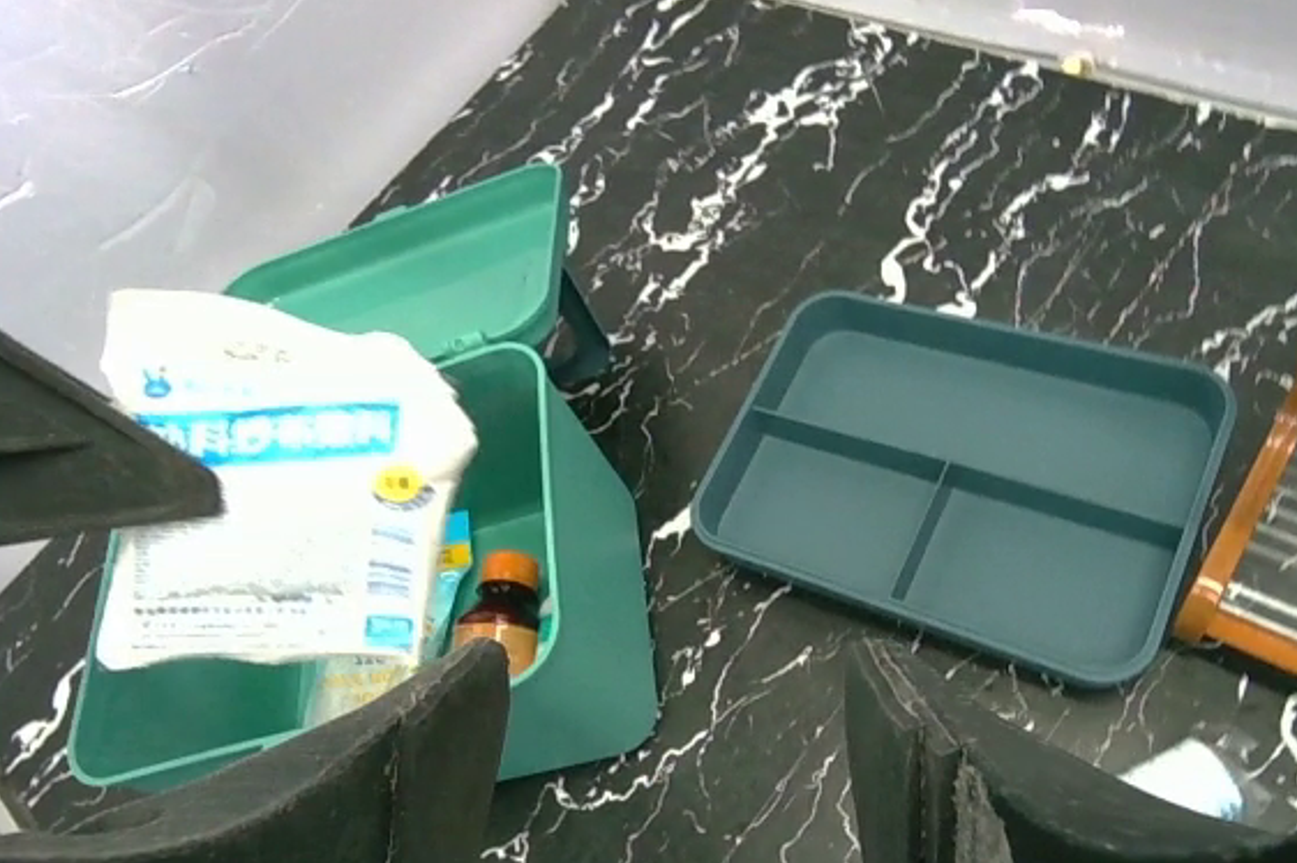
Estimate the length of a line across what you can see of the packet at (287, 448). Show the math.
Actual span ≈ 10.4 cm
Endpoints: (284, 661), (289, 317)
Apparent span = sqrt((289 - 284)^2 + (661 - 317)^2) = 344 px
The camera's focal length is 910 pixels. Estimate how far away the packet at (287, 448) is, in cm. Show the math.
Depth = focal length * actual span / apparent span = 910 * 10.4 / 344 = 27.5 cm
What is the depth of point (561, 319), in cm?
50.7
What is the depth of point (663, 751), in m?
0.422
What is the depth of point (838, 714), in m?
0.407
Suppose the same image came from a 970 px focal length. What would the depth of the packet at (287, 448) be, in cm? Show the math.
Depth = focal length * actual span / apparent span = 970 * 10.4 / 344 = 29.3 cm
